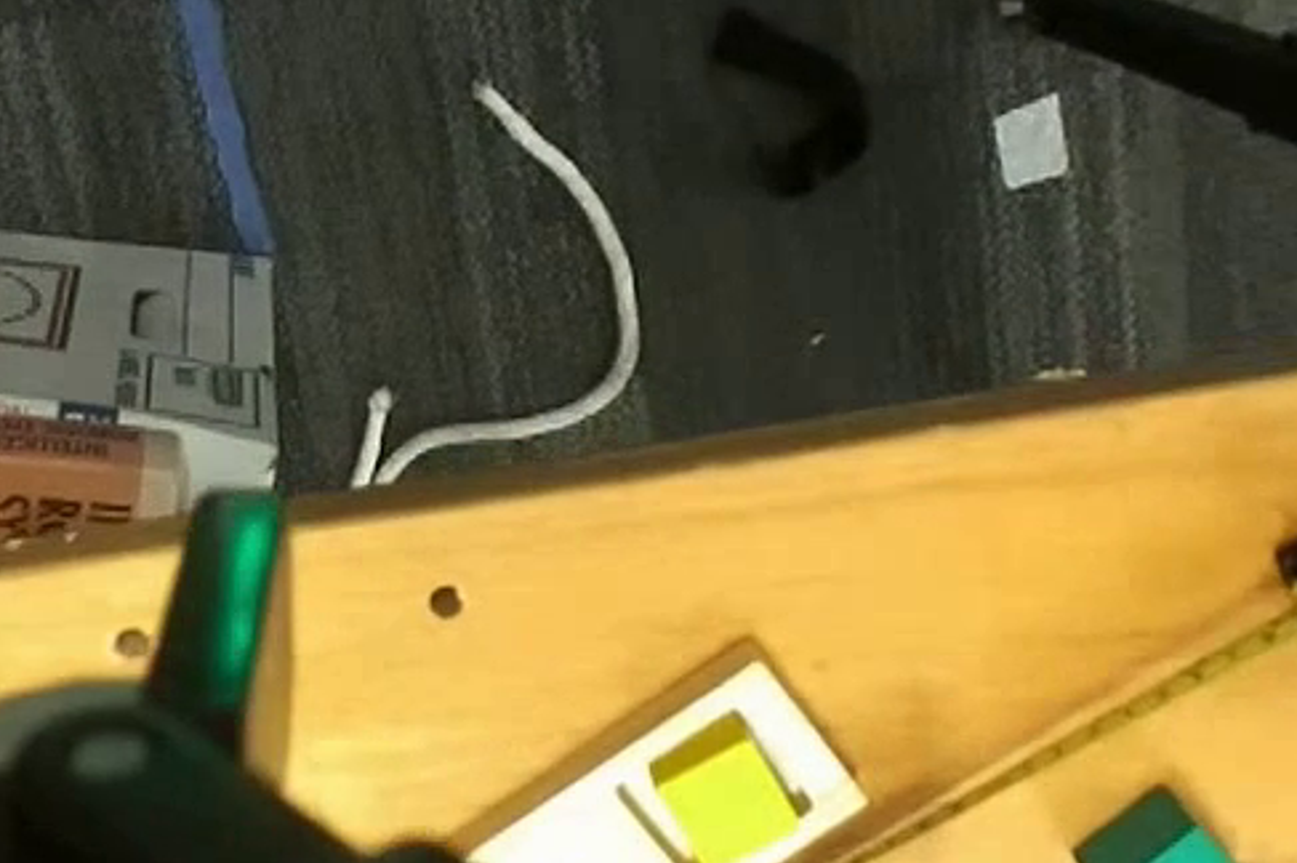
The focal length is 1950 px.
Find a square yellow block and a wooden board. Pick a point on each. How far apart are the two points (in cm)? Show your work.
Square yellow block: at (725, 795), depth: about 50.3 cm
Wooden board: at (986, 550), depth: about 50.2 cm
Difference in the image plane: about 9.2 cm
Depth difference = 50.3 - 50.2 = 0.1 cm
Distance = sqrt(difference in the image plane^2 + depth difference^2) = sqrt(9.2^2 + 0.1^2) = 9.2 cm
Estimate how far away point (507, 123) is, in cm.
136.9
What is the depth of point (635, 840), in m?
0.513
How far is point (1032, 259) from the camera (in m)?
1.426
